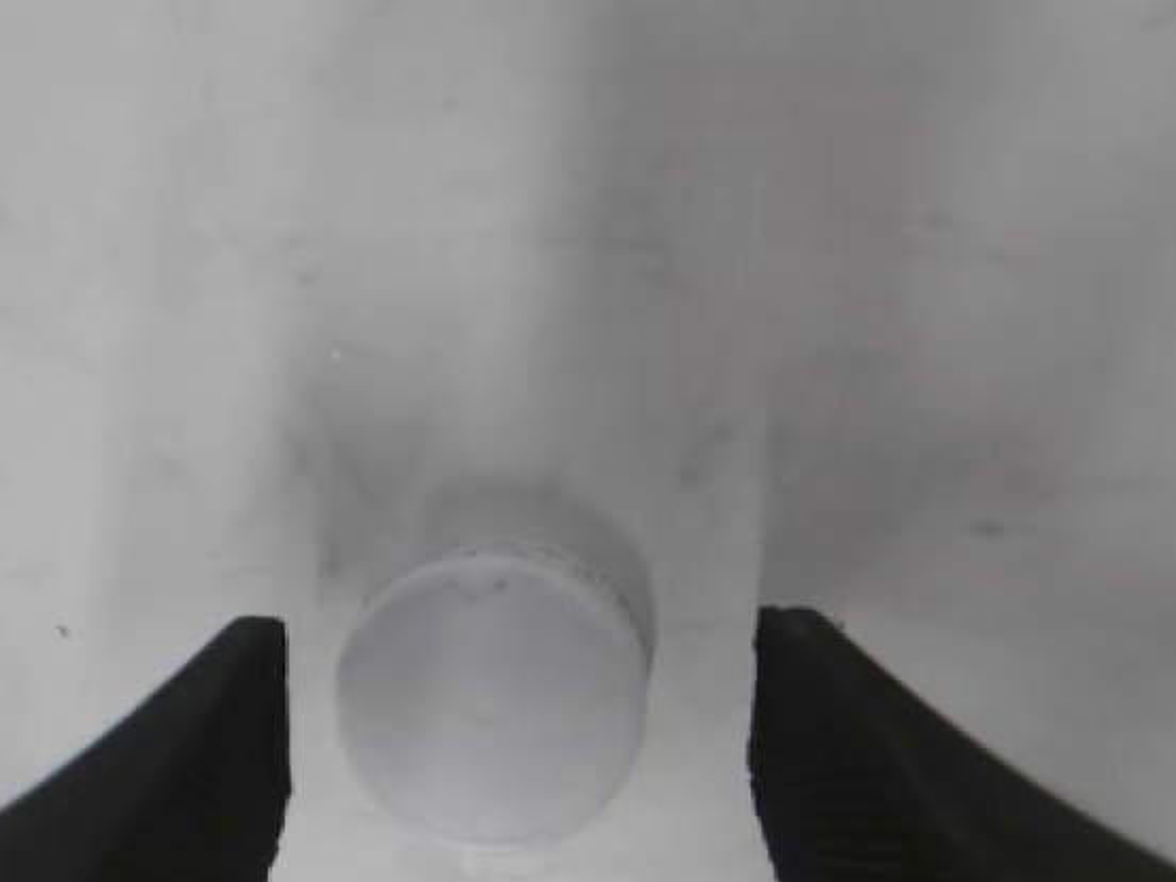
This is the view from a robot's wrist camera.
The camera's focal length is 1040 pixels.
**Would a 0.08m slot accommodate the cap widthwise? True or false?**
true

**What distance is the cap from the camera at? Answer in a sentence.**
The cap sits 0.137m from the camera.

